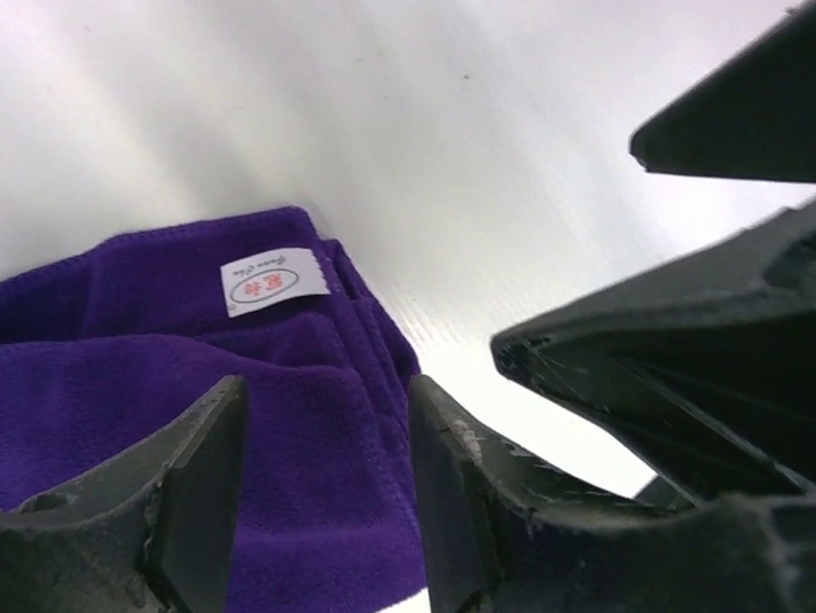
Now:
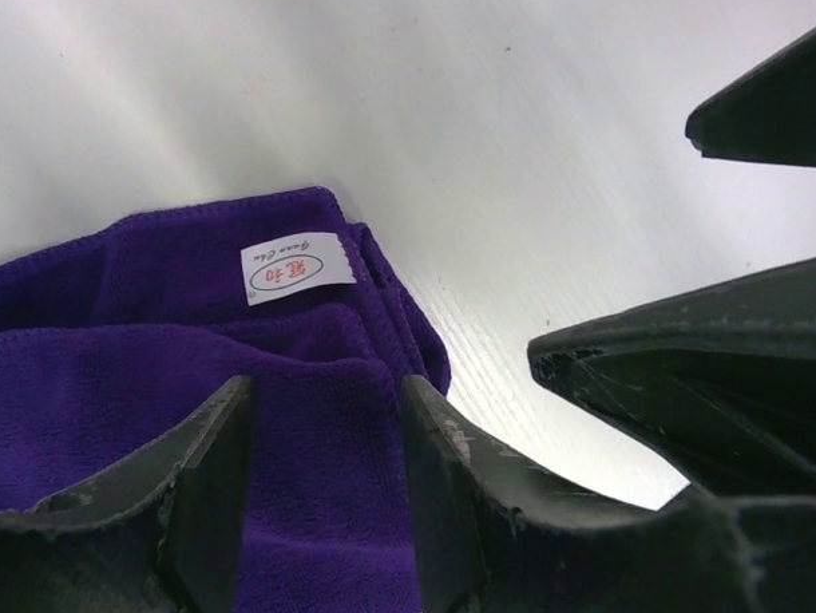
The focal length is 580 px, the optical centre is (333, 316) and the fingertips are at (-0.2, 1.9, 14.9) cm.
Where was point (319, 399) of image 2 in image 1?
[296, 398]
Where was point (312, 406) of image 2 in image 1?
[290, 405]
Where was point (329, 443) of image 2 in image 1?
[306, 438]
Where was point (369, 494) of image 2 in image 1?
[344, 482]
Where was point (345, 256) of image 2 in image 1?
[319, 269]
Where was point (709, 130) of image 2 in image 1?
[650, 148]
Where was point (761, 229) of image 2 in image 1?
[703, 236]
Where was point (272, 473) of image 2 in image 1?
[251, 466]
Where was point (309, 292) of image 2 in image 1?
[286, 303]
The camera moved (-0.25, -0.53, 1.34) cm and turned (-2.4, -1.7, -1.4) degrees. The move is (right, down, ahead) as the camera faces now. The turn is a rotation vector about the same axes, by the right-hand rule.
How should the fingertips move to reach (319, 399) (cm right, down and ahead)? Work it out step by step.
In image 1: (296, 398)
Lens distortion: small
Without the rotation = (296, 398) rotated by (2.4, 1.7, 1.4) degrees = (312, 373)
Disparity in y = 373 - 399 = -26 px
Pixels from centre = 373 - 316 = 57 px
Depth = (focal length · move down - pixels from centre · move ahead) / disparity = (580 · (-0.53) - 57 · 1.34) / (-26) = (-307.4 - 76.38) / (-26) = -383.78 / (-26) = 14.8 cm
Right of the camera = (x - centre x) · depth / focal length = (319 - 333) · 14.8 / 580 = -0.4 cm
Down from the camera = (y - centre y) · depth / focal length = (399 - 316) · 14.8 / 580 = 2.1 cm
From the fingertips = (right, down, depth) - fingertips = (-0.4, 2.1, 14.8) - (-0.2, 1.9, 14.9) = (-0.2, 0.2, -0.1) cm
Would closing now pinch that exact spot? yes
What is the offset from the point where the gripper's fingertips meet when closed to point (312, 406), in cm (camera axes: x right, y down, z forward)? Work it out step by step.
In image 1: (290, 405)
Lens distortion: small
Without the rotation = (290, 405) rotated by (2.4, 1.7, 1.4) degrees = (306, 379)
Disparity in y = 379 - 406 = -27 px
Pixels from centre = 379 - 316 = 63 px
Depth = (focal length · move down - pixels from centre · move ahead) / disparity = (580 · (-0.53) - 63 · 1.34) / (-27) = (-307.4 - 84.42) / (-27) = -391.82 / (-27) = 14.5 cm
Right of the camera = (x - centre x) · depth / focal length = (312 - 333) · 14.5 / 580 = -0.5 cm
Down from the camera = (y - centre y) · depth / focal length = (406 - 316) · 14.5 / 580 = 2.2 cm
From the fingertips = (right, down, depth) - fingertips = (-0.5, 2.2, 14.5) - (-0.2, 1.9, 14.9) = (-0.3, 0.3, -0.4) cm
Would closing now pinch that exact spot? yes
